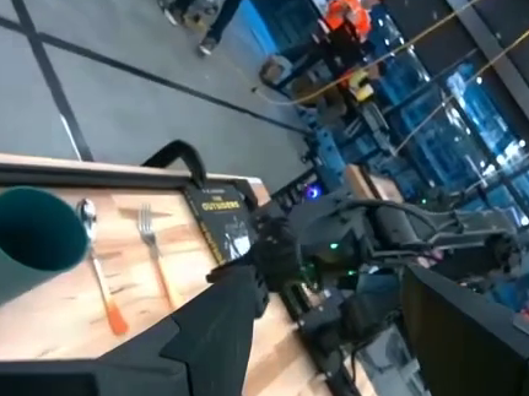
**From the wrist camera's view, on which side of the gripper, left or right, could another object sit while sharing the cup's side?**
Left.

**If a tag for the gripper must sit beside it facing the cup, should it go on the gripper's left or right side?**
Left.

